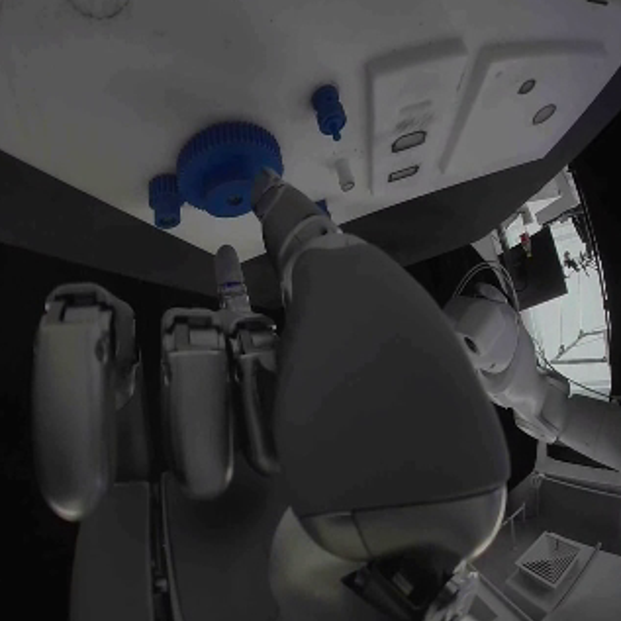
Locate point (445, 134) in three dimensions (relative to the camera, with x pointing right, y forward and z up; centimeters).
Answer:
(9.6, 15.5, 9.6)

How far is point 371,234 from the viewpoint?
0.339m

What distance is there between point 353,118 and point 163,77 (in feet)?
0.328

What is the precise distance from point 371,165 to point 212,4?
135 millimetres

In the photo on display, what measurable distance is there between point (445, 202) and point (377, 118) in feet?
0.725

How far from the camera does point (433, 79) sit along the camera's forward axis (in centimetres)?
10.4

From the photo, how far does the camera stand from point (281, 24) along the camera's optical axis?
73 mm

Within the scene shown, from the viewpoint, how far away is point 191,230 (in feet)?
0.643

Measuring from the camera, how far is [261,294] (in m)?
0.459

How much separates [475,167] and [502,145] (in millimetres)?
34

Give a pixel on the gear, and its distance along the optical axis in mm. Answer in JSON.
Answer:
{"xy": [230, 167], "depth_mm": 120}

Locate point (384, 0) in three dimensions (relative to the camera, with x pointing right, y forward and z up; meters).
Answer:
(0.030, 0.070, 0.092)

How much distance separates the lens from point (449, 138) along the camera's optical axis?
0.162 m

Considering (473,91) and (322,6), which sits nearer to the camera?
(322,6)

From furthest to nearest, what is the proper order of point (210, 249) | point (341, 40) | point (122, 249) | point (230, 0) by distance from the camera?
point (210, 249) > point (122, 249) > point (341, 40) > point (230, 0)

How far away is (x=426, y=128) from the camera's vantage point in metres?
0.140

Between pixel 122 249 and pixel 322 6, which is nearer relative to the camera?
pixel 322 6

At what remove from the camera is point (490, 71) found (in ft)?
0.327
